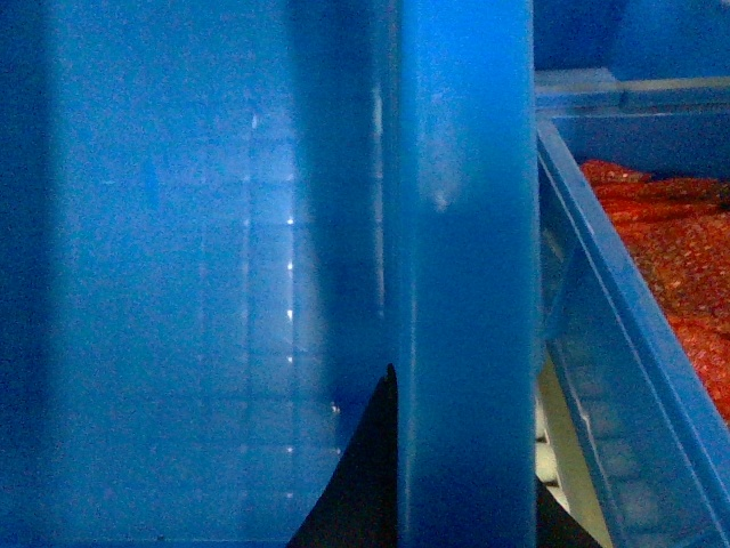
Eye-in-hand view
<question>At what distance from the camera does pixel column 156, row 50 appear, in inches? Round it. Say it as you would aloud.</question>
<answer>Nine inches.</answer>
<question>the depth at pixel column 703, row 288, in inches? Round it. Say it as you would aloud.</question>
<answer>Fifteen inches.</answer>
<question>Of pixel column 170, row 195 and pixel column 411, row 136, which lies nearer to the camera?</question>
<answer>Pixel column 411, row 136.</answer>
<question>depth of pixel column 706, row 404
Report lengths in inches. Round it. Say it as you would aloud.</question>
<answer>Nine inches.</answer>
